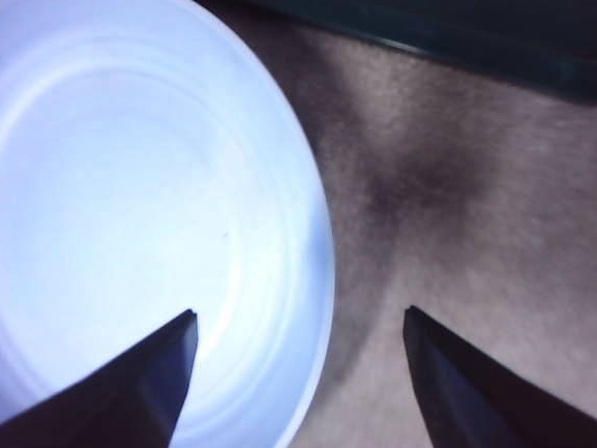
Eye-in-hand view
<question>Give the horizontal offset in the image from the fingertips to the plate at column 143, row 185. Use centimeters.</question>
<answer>Left by 6.4 centimeters.</answer>
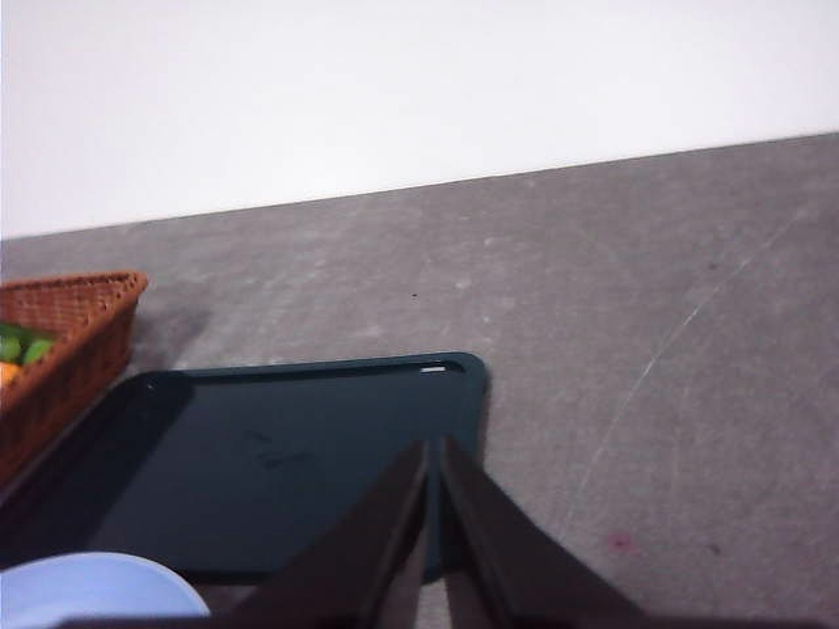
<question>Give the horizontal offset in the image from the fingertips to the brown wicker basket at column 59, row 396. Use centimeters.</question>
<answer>Left by 24.0 centimeters.</answer>
